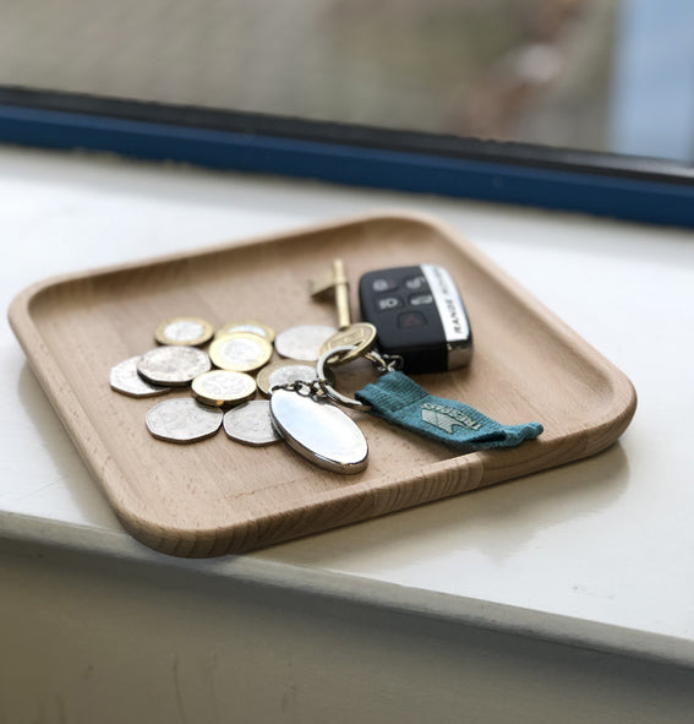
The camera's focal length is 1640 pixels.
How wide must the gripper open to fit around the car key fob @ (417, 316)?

0.039 m

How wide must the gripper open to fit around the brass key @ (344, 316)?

0.022 m

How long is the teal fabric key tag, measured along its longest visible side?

0.064 m

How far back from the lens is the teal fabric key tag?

0.586 m

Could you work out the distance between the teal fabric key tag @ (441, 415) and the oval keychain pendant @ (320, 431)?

0.044 m

